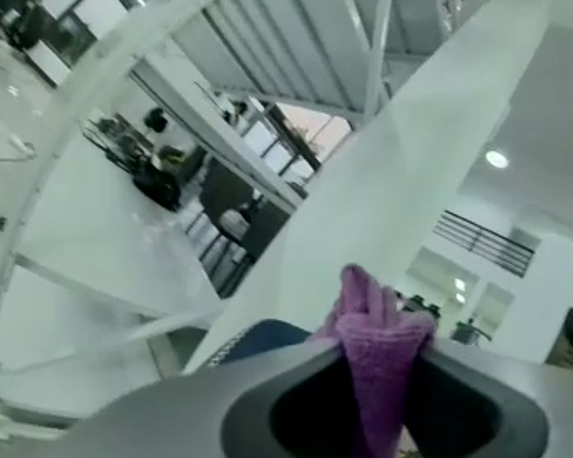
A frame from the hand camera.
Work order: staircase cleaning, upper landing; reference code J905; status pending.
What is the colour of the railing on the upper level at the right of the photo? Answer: Black or dark grey.
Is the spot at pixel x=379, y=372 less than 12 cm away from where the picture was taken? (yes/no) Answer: yes
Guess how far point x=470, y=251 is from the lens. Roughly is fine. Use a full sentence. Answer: From where the picture was taken, point x=470, y=251 is about 477 cm away.
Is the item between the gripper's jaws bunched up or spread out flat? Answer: The item between the gripper's jaws is bunched up.
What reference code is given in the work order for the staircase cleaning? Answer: The reference code given in the work order is J905.
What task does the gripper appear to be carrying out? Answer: The gripper appears to be holding a piece of fabric, possibly to wipe a surface or move the fabric.
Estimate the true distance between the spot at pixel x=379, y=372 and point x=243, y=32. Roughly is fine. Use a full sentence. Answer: The direct distance between the spot at pixel x=379, y=372 and point x=243, y=32 works out to 126 cm.
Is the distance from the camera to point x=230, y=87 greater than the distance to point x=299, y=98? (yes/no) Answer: yes
